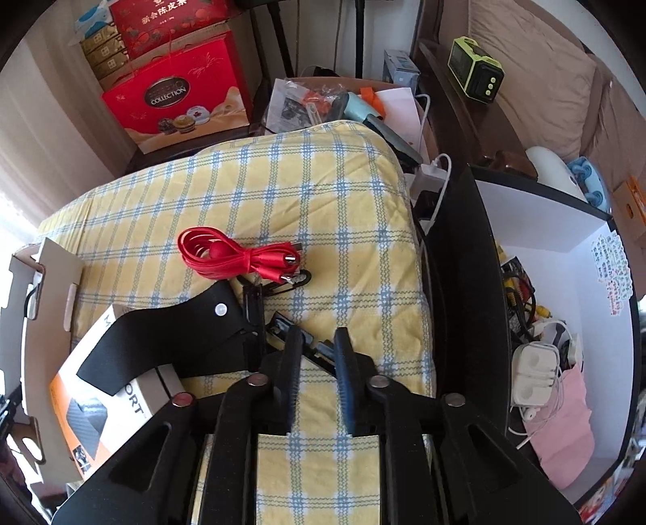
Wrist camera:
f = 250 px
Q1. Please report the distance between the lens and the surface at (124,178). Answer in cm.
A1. 22.3

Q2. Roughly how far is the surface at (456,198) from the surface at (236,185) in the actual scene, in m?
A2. 0.192

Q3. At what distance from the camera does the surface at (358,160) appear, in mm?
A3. 203

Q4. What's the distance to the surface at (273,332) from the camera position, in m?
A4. 0.154

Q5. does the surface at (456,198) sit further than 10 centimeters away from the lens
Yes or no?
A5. yes

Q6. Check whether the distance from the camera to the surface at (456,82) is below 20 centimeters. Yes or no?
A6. no

